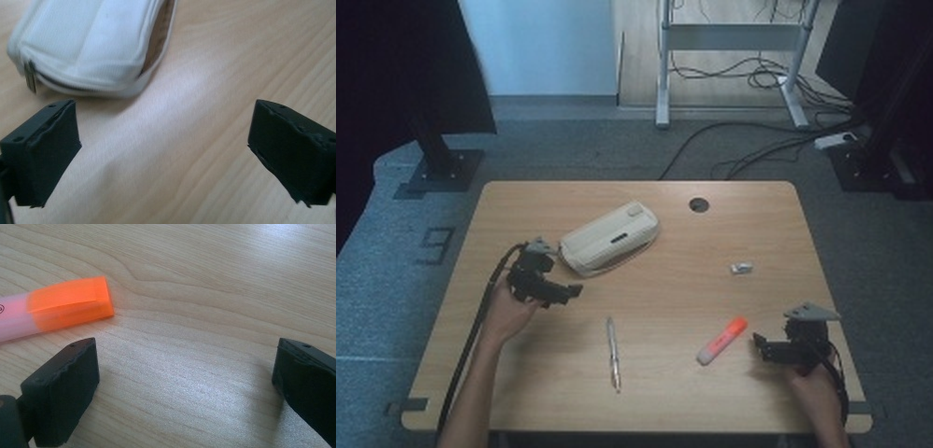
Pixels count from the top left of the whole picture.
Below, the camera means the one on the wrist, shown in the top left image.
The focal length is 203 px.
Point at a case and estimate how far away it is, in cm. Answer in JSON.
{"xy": [93, 44], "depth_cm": 14.8}
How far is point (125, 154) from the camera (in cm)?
16.0
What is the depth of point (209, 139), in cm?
17.1
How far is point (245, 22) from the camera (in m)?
0.230
